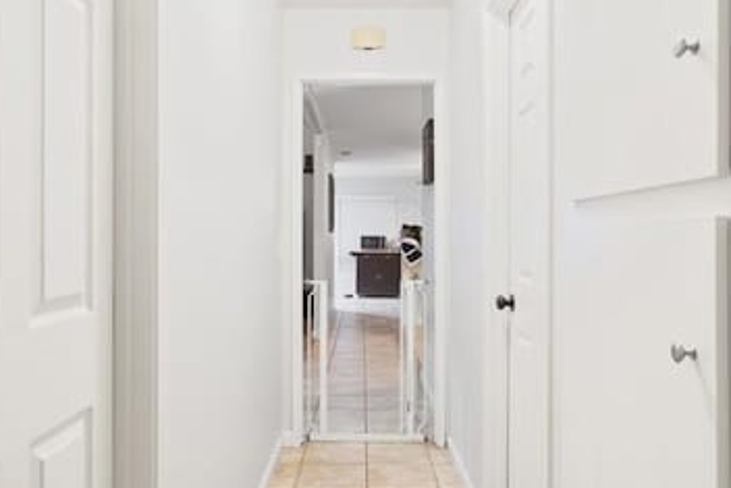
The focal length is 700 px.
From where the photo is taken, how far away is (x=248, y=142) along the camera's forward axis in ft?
8.84

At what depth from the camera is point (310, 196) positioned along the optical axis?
771 centimetres

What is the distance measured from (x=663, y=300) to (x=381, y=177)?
1277 cm

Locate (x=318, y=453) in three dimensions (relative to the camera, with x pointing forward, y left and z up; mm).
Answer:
(3641, 242, -1094)

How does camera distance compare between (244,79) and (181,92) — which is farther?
(244,79)

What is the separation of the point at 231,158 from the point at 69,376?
1241 mm

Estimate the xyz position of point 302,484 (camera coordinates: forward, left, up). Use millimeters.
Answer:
(3160, 285, -1092)

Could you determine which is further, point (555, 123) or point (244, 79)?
point (244, 79)

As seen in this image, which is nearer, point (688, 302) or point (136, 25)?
point (688, 302)

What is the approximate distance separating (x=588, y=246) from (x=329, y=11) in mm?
2717

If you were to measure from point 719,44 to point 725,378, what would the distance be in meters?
0.43

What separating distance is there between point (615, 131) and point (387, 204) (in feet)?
43.4

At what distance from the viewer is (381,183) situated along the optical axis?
46.7 ft

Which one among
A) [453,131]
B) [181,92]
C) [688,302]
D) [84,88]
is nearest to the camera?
[688,302]

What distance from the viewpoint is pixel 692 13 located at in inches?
38.4

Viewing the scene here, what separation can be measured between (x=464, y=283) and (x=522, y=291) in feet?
2.61

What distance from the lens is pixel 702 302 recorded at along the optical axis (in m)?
0.95

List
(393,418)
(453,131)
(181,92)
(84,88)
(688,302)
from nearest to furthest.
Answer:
1. (688,302)
2. (84,88)
3. (181,92)
4. (453,131)
5. (393,418)

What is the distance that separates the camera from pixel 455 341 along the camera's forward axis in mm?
3409

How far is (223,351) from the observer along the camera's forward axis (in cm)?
214

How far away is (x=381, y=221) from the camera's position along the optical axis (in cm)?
1458

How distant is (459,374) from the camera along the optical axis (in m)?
3.31

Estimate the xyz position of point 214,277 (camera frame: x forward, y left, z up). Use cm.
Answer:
(202, 43, -10)
